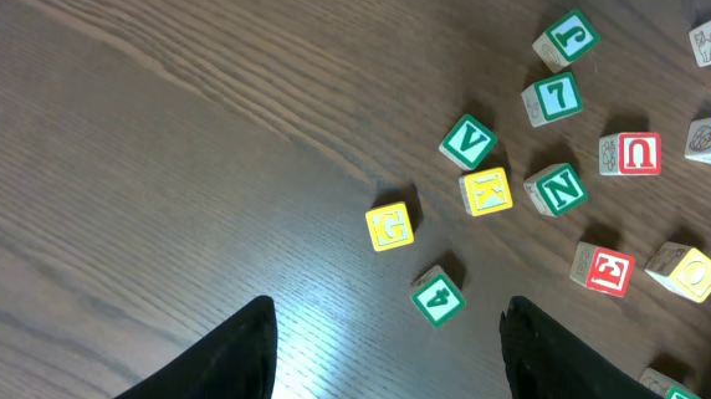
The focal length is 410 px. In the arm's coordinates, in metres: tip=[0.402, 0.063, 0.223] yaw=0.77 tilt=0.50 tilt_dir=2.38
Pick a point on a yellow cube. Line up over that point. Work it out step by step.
Yellow cube: at (387, 219)
Going straight down, the gripper lands at: (388, 234)
Offset right in the image ≈ -0.001 m
Offset up in the image ≈ 0.012 m
Image right, in the arm's axes = (cos(yaw), sin(yaw)) = (cos(0.77), sin(0.77)) = (0.718, 0.696)
Image up, in the arm's axes = (-sin(yaw), cos(yaw)) = (-0.696, 0.718)
Move = offset right * image right + offset up * image up = -0.001 * (0.718, 0.696) + 0.012 * (-0.696, 0.718) = (-0.009, 0.008) m
New position = tip + move = (0.402, 0.063) + (-0.009, 0.008) = (0.393, 0.071) m
Distance to move = sqrt((-0.009)^2 + 0.008^2) = 0.012 m
Lined up already (within 0.02 m)? 0.012 < 0.02, so yes
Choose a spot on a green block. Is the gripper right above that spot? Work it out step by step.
Green block: at (470, 141)
Going straight down, the gripper lands at: (388, 234)
Offset right in the image ≈ 0.059 m
Offset up in the image ≈ 0.070 m
Image right, in the arm's axes = (cos(yaw), sin(yaw)) = (cos(0.77), sin(0.77)) = (0.718, 0.696)
Image up, in the arm's axes = (-sin(yaw), cos(yaw)) = (-0.696, 0.718)
Move = offset right * image right + offset up * image up = 0.059 * (0.718, 0.696) + 0.070 * (-0.696, 0.718) = (-0.006, 0.091) m
New position = tip + move = (0.402, 0.063) + (-0.006, 0.091) = (0.396, 0.154) m
Distance to move = sqrt((-0.006)^2 + 0.091^2) = 0.091 m
Lined up (within 0.02 m)? 0.091 >= 0.02, so no
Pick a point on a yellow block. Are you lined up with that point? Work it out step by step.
Yellow block: at (696, 276)
Going straight down, the gripper lands at: (388, 234)
Offset right in the image ≈ 0.221 m
Offset up in the image ≈ -0.026 m
Image right, in the arm's axes = (cos(yaw), sin(yaw)) = (cos(0.77), sin(0.77)) = (0.718, 0.696)
Image up, in the arm's axes = (-sin(yaw), cos(yaw)) = (-0.696, 0.718)
Move = offset right * image right + offset up * image up = 0.221 * (0.718, 0.696) + (-0.026) * (-0.696, 0.718) = (0.177, 0.135) m
New position = tip + move = (0.402, 0.063) + (0.177, 0.135) = (0.579, 0.198) m
Distance to move = sqrt(0.177^2 + 0.135^2) = 0.223 m
Lined up (within 0.02 m)? 0.223 >= 0.02, so no
